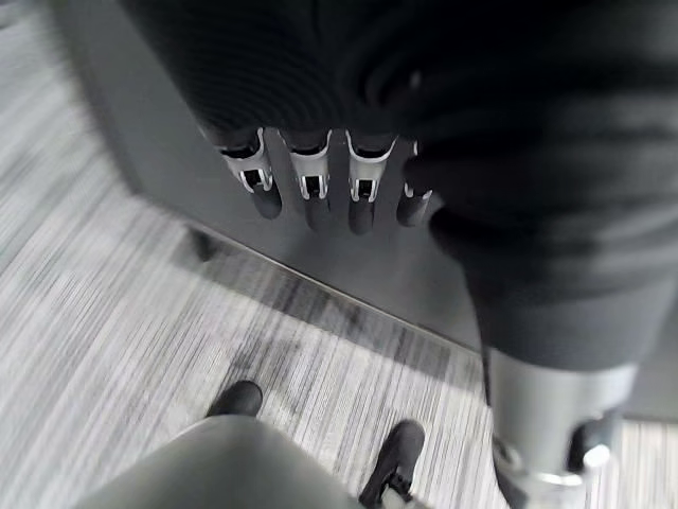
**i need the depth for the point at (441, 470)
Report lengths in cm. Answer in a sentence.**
I'd estimate 63.3 cm.

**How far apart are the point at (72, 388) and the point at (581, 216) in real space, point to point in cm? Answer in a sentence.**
It's about 66.6 cm.

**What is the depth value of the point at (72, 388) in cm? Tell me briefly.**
Close to 50.7 cm.

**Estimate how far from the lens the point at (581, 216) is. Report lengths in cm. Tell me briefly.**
About 6.6 cm.

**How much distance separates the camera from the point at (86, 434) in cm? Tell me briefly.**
Estimated at 49.9 cm.

